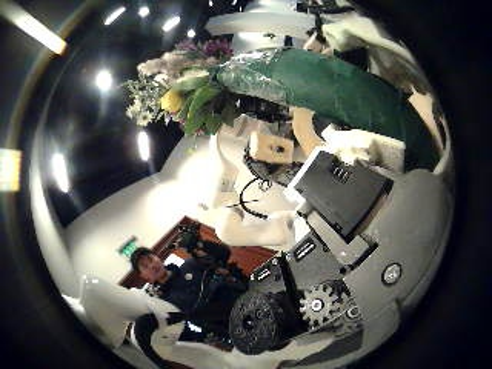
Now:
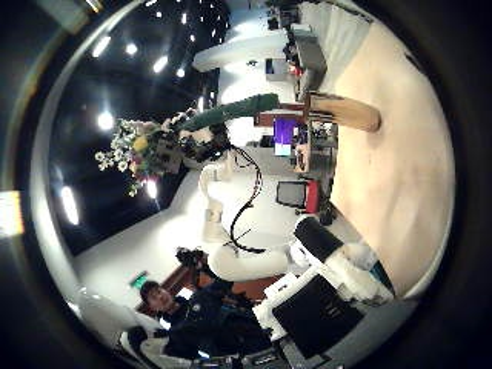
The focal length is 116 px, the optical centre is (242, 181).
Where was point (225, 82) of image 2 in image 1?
[237, 47]
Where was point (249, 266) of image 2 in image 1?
[253, 236]
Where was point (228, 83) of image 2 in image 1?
[240, 49]
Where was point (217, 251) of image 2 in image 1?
[222, 218]
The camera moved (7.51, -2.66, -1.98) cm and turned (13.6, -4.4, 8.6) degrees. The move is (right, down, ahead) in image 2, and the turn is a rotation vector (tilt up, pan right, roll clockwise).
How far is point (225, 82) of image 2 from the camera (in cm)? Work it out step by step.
Match in image 1: (237, 47)
Lens distortion: too large to triangulate
Estimated depth ≈ 373.3 cm
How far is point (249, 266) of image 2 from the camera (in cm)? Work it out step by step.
Match in image 1: (253, 236)
Lens distortion: too large to triangulate
Estimated depth ≈ 34.6 cm
